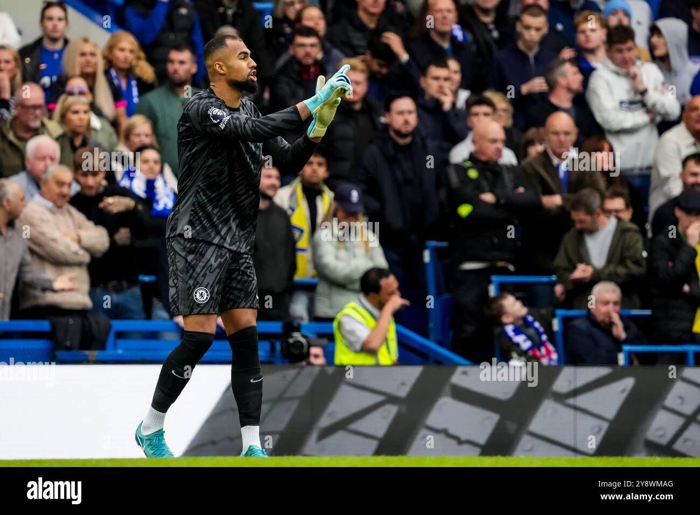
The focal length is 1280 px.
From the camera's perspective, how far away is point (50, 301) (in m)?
9.49

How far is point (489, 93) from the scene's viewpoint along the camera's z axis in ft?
37.0

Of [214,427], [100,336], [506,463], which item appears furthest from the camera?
[100,336]

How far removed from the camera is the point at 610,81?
1146 centimetres

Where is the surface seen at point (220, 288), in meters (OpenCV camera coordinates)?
(-0.65, 0.16, 6.39)

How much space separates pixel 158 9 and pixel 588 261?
4.41m

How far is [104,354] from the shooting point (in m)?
9.17

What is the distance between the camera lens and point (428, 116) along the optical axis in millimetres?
11047

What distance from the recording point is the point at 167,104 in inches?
421

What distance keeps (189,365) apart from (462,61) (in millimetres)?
6094

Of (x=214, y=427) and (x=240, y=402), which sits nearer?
(x=240, y=402)

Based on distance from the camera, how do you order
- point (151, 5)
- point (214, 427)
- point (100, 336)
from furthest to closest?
point (151, 5) > point (100, 336) > point (214, 427)

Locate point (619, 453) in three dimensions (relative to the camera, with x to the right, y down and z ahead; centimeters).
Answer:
(171, 124, 807)

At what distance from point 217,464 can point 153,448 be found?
0.88 metres

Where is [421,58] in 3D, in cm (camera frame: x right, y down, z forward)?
(64, -179, 1150)

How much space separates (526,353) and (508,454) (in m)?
1.68

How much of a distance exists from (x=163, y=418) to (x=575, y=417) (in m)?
2.86

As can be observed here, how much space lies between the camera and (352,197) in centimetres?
997

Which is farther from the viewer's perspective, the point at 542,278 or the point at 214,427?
the point at 542,278

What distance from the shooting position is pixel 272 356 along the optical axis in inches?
364

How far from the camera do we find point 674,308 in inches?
396

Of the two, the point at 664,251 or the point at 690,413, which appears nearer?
the point at 690,413

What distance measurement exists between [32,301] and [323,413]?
8.83 ft
